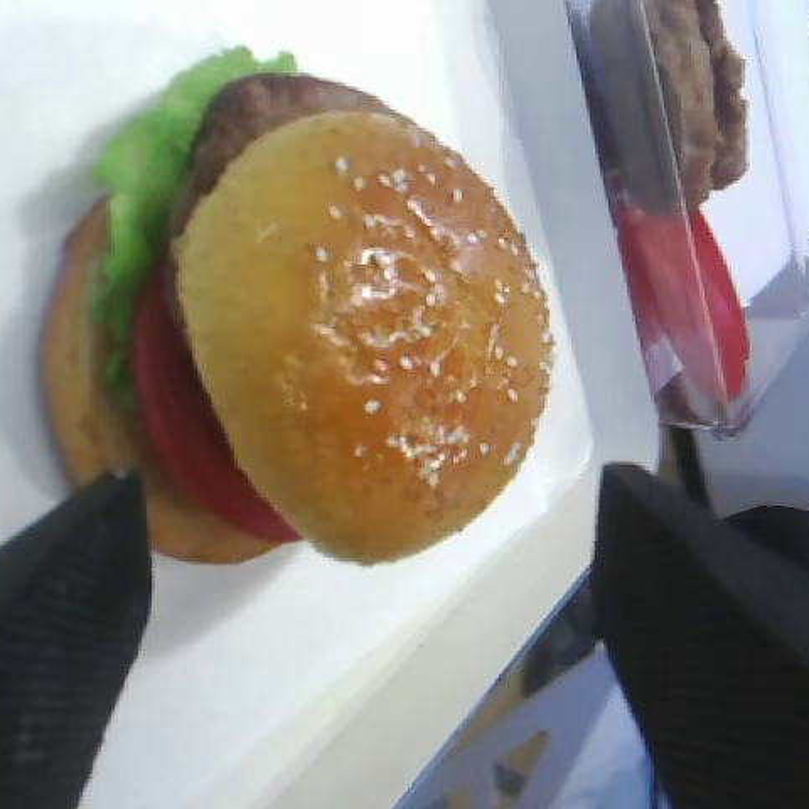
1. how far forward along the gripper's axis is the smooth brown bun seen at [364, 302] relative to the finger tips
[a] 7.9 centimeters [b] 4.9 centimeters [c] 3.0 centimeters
c
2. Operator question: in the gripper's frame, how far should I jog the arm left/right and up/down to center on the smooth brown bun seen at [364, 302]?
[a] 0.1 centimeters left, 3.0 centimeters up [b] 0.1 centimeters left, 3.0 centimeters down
a
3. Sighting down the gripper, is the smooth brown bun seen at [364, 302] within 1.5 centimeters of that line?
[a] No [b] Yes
a
